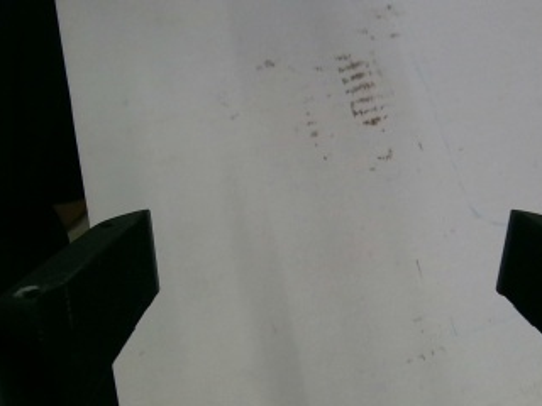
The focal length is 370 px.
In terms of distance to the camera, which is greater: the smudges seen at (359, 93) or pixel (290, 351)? the smudges seen at (359, 93)
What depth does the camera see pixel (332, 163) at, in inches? 12.0 inches
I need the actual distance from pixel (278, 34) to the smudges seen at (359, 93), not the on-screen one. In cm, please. 9.0 centimetres
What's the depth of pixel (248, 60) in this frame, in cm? 32.1 centimetres
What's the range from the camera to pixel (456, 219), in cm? 30.3 centimetres
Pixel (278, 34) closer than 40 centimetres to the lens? yes
